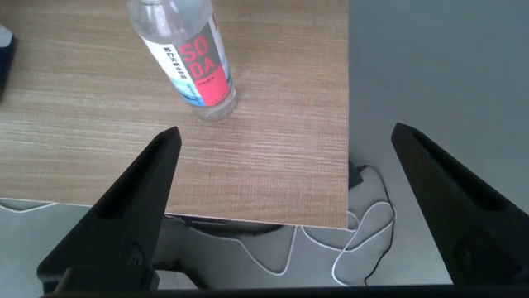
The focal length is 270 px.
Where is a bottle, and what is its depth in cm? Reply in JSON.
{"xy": [173, 23], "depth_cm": 17.0}
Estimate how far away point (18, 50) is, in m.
0.361
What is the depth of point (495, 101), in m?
1.141
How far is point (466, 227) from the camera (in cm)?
7.5
